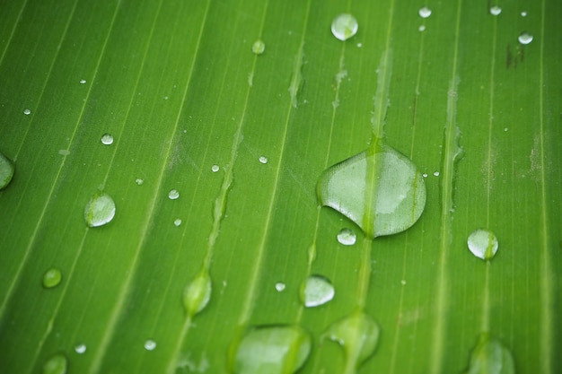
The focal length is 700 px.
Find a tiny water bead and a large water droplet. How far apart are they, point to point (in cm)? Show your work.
Tiny water bead: at (99, 210), depth ≈ 7.7 cm
Large water droplet: at (375, 190), depth ≈ 7.9 cm
Gap in the image plane ≈ 3.1 cm
Depth gap = 7.9 - 7.7 = 0.2 cm
Straight-line distance = √(gap in the image plane² + depth gap²) = √(3.1² + 0.2²) = 3.1 cm
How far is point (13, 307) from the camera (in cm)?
7.3
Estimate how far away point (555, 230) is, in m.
0.08
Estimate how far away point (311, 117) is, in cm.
8.4
